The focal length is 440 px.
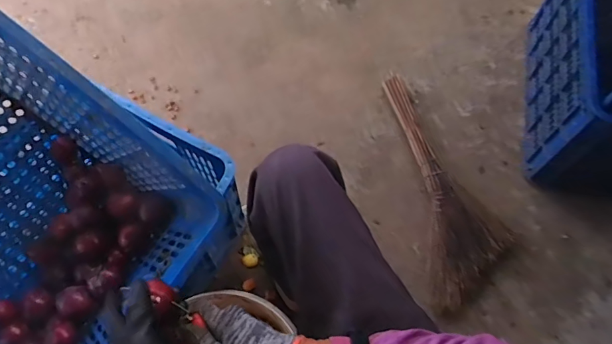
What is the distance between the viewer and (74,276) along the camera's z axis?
2.316 feet

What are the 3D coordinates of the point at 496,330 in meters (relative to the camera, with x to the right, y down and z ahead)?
(0.408, 0.339, 0.931)

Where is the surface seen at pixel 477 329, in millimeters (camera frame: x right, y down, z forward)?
(362, 333, 918)

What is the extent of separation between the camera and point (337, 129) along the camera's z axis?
1086 mm

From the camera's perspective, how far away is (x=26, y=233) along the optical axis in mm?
734

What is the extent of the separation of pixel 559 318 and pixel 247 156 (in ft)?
2.542

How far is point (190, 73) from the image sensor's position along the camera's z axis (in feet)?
3.817

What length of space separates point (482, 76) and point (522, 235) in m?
0.453

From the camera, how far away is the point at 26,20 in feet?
3.900

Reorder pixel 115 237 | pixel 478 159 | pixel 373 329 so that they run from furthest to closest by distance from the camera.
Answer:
pixel 478 159 > pixel 115 237 > pixel 373 329

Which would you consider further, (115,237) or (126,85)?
(126,85)

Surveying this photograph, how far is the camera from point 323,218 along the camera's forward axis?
0.546 meters

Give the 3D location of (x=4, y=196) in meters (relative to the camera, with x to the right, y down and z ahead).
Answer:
(-0.502, 0.040, 0.726)

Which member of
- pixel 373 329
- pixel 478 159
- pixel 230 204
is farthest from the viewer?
pixel 478 159

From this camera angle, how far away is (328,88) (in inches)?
45.61

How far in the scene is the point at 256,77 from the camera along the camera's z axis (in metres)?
1.155

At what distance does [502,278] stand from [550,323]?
129mm

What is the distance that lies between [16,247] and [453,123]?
3.189ft

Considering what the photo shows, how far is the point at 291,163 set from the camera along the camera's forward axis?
554mm

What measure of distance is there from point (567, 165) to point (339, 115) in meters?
0.527

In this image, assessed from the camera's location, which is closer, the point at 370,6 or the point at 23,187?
the point at 23,187

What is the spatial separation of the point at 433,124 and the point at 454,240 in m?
0.311

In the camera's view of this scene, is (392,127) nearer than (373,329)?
No
